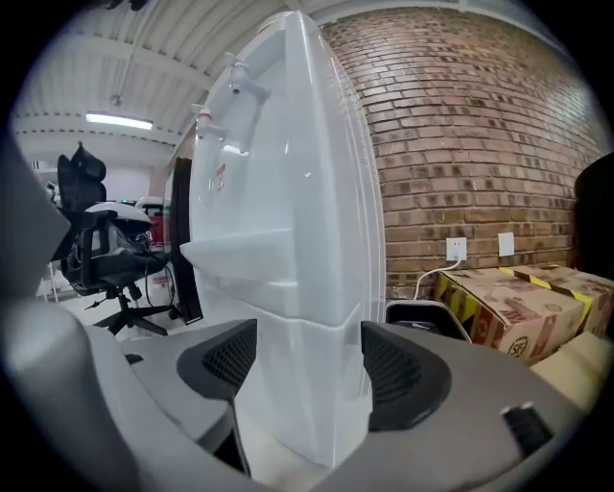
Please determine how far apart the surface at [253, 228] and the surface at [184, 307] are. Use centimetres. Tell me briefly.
I get 97.9 centimetres.

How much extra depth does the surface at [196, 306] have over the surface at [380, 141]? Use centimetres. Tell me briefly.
My estimate is 23.7 centimetres.

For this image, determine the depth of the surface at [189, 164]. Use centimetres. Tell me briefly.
I'd estimate 70.6 centimetres.

